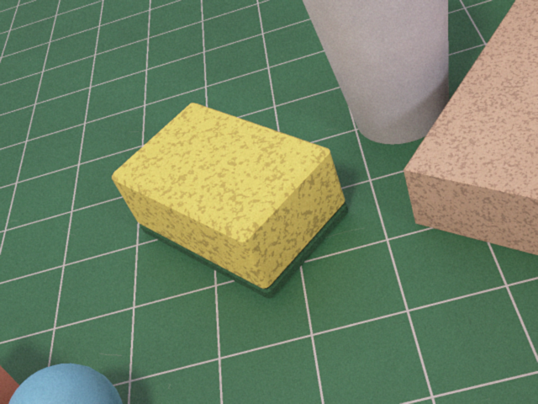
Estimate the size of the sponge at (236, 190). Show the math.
True size ~ 9.5 cm
Endpoints: (147, 142), (325, 238)
Apparent size = sqrt((325 - 147)**2 + (238 - 142)**2) = 202 px
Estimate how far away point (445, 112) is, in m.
0.32
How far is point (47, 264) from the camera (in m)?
0.37
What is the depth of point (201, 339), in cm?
31.1
